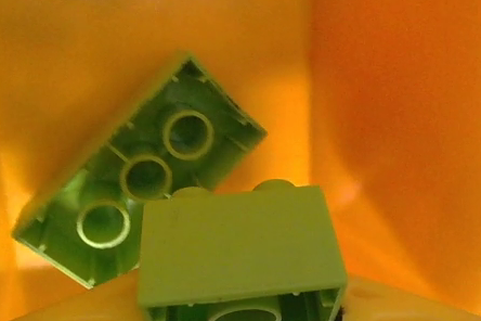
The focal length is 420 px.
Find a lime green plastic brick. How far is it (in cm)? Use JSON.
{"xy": [244, 273], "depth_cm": 6.5}
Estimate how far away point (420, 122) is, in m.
0.094
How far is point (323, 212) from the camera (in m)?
0.072
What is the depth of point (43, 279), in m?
0.129
